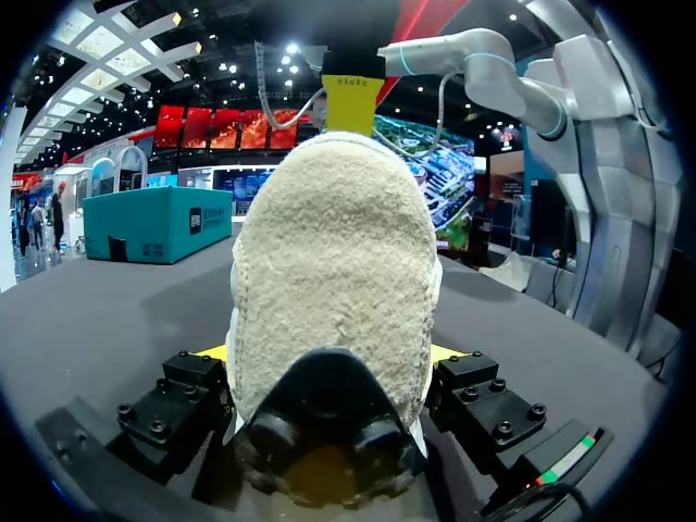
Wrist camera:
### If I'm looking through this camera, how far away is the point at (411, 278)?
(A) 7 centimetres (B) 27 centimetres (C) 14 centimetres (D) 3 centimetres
A

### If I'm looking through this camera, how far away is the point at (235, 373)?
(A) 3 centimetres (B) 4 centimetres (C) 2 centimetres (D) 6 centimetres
D

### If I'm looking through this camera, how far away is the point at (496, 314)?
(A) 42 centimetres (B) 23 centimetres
B

